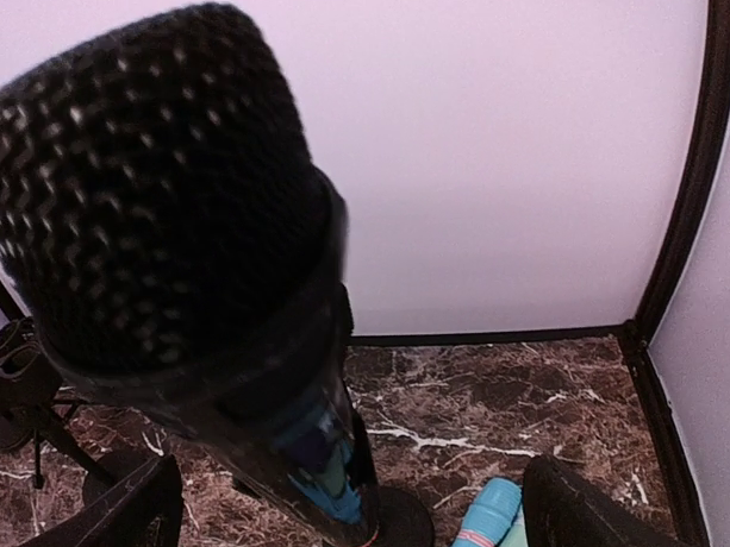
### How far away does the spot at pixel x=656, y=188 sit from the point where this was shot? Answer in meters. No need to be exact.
It's 0.40 meters away.

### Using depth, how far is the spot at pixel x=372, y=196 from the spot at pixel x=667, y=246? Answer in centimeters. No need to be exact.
Estimated: 39 centimeters.

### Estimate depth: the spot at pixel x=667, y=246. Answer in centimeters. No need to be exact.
Around 43 centimeters.

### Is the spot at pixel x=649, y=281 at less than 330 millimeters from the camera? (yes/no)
no

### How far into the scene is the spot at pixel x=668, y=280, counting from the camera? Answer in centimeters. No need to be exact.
Roughly 44 centimeters.

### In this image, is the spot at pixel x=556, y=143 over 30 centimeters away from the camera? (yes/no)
yes

